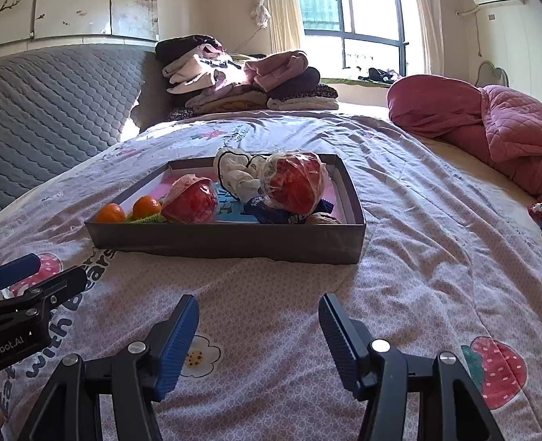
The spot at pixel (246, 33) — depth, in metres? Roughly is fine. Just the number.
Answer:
2.17
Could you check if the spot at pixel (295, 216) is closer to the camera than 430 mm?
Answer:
yes
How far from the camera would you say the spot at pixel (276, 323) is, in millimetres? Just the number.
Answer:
149
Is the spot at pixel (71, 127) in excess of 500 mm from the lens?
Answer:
yes
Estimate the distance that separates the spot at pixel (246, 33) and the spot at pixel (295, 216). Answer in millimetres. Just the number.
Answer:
2922
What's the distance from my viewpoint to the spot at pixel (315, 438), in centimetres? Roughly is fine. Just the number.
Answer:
8
